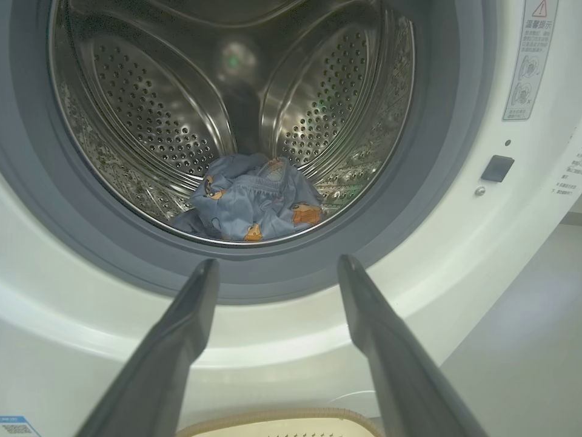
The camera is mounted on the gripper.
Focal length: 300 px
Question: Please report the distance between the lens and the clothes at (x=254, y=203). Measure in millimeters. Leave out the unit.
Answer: 341

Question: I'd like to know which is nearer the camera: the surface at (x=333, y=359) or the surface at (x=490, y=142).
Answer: surface at (x=490, y=142)

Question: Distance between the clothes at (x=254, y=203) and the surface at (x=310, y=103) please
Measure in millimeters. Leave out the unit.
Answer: 248

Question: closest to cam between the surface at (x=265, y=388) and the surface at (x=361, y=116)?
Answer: surface at (x=265, y=388)

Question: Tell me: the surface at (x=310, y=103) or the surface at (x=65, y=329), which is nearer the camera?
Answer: surface at (x=65, y=329)

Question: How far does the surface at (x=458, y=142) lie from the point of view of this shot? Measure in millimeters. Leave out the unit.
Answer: 209

